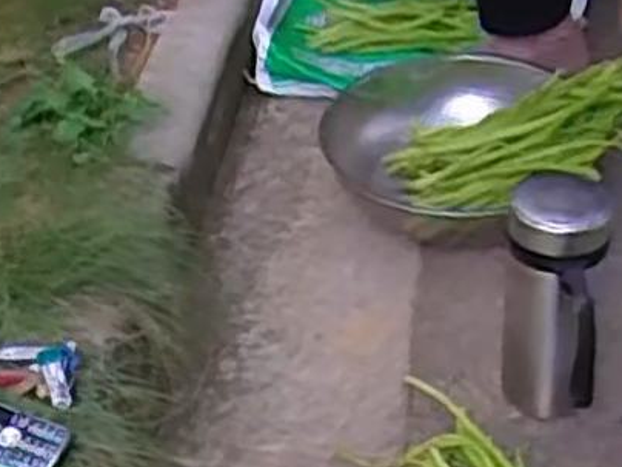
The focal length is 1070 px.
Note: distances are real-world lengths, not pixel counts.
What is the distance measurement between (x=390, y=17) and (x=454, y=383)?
68.4 centimetres

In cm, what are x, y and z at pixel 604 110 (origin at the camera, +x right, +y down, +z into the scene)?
(31.0, -13.2, 117.8)

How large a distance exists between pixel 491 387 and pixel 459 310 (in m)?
0.111

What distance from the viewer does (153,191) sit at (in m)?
1.136

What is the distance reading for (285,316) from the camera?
3.816 feet

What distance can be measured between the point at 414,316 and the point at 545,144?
23.7 cm

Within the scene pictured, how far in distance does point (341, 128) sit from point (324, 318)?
0.276 m

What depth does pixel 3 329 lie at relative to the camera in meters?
0.948

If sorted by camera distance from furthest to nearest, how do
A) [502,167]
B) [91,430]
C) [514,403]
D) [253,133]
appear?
[253,133], [502,167], [514,403], [91,430]

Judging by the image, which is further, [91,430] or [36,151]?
[36,151]

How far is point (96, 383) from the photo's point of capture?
935 mm

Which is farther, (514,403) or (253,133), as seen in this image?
(253,133)

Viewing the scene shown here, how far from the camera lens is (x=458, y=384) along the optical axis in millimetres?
1072

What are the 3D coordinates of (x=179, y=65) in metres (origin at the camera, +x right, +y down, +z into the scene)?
(-0.165, -0.210, 1.321)

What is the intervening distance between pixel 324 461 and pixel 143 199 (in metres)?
0.328

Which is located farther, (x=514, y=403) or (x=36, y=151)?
(x=36, y=151)

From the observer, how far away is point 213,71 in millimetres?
1316

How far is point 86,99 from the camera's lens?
1.283 metres

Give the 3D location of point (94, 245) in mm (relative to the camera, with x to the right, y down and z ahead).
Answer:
(-204, 12, 989)

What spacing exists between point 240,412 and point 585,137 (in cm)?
47.1

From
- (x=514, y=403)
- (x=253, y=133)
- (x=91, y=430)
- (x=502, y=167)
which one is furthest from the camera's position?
(x=253, y=133)

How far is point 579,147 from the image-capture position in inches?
46.30

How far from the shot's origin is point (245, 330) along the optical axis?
1146 millimetres
